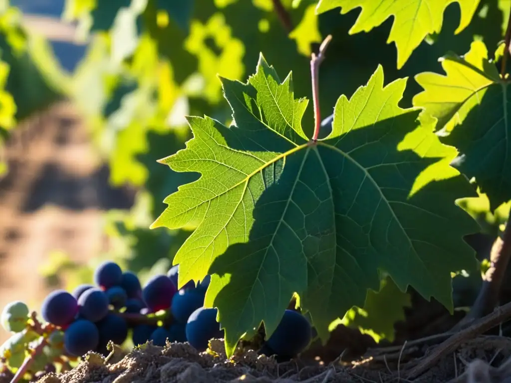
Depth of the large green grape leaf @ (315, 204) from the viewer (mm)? I'd estimate 366 millimeters.
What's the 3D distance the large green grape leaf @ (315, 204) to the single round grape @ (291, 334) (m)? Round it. Just about 0.06 meters.
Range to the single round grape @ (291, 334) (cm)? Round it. Maybe 38 centimeters.
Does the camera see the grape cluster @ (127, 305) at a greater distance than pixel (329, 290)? Yep
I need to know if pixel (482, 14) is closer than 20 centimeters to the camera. Nope
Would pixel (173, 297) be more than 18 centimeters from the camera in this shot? Yep
